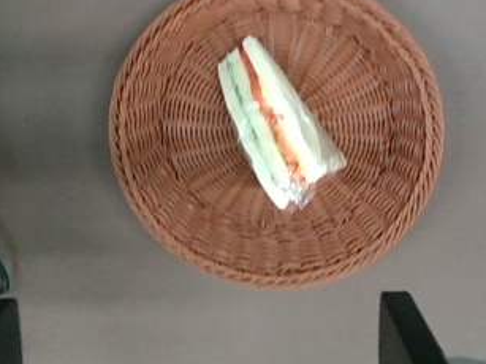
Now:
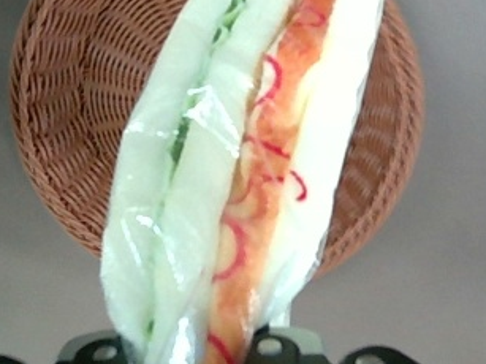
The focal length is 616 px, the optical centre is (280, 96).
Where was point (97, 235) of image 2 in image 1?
[226, 264]
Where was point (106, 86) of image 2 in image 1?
[188, 151]
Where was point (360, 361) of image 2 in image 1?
on the gripper
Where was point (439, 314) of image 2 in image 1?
out of view
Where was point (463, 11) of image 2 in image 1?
out of view
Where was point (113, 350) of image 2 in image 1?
on the gripper
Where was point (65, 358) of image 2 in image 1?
on the gripper
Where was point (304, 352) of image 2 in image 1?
on the gripper
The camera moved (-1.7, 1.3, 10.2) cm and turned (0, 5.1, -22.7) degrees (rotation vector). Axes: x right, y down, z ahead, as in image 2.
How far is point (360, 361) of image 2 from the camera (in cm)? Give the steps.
In image 1: it moves with the camera, so can't triangulate
Depth ≈ 11.1 cm
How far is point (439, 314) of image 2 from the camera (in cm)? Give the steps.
In image 1: out of view, so can't triangulate
Depth ≈ 53.1 cm
